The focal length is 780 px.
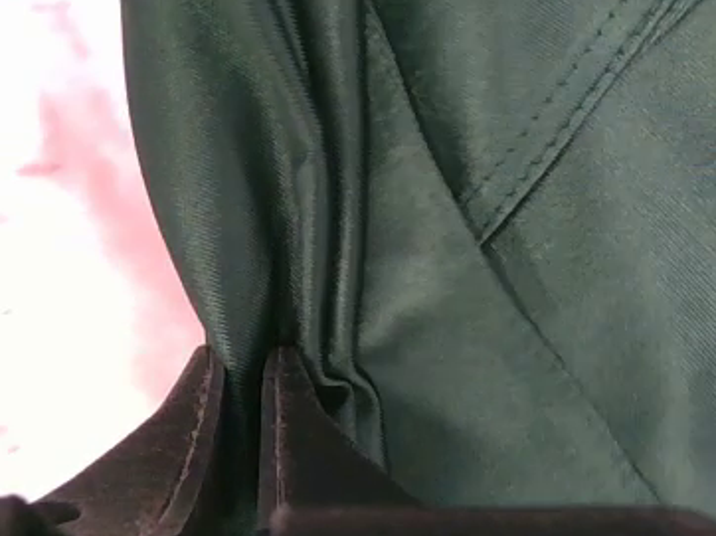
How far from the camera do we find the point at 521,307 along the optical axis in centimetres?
15.0

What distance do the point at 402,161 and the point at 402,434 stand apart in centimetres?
5.3

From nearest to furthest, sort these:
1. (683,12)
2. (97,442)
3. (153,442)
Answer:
(153,442) → (683,12) → (97,442)

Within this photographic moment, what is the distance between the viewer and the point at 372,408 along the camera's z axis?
148mm

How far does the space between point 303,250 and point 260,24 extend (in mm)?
40

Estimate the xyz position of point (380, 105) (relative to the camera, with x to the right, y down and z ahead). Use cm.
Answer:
(0.4, -3.0, 14.6)

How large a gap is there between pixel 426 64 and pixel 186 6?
4.5cm

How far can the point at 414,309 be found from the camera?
149 mm

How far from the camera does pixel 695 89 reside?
13.5 cm

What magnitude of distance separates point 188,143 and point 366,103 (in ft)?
0.115

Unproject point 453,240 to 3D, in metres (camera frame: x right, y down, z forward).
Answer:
(0.017, -0.005, 0.147)

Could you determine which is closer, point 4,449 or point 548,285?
point 548,285

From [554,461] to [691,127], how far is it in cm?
6.6

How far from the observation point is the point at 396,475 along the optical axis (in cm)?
15.6

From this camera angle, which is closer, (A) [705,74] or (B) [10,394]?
(A) [705,74]

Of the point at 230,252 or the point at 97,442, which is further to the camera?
the point at 97,442

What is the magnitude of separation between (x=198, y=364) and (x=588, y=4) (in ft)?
0.297

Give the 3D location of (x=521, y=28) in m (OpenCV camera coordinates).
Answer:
(0.029, -0.042, 0.140)

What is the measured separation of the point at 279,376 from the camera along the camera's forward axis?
0.124m

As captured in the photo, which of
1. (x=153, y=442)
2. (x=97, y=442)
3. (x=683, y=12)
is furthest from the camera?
(x=97, y=442)

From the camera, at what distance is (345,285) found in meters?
0.143

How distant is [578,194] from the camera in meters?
0.143

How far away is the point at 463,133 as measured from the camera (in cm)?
14.6
